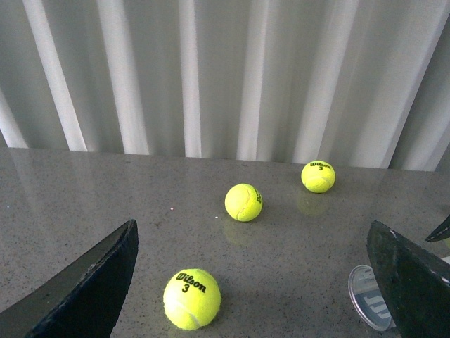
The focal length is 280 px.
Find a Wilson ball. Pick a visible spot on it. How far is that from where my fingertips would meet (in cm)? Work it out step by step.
Where the fingertips would meet: at (249, 232), depth ~ 10.2 cm
Wilson ball: at (318, 172), depth ~ 57.9 cm
Ahead = object depth - fingertip depth = 57.9 - 10.2 = 47.7 cm
Right of the fingertips ~ 18.4 cm
Down from the fingertips ~ -2.2 cm
Distance = sqrt(ahead**2 + right**2 + down**2) = sqrt(47.7**2 + 18.4**2 + (-2.2)**2) = 51.2 cm
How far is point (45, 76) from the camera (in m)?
0.626
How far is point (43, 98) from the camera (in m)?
0.665
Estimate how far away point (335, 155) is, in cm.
71.8
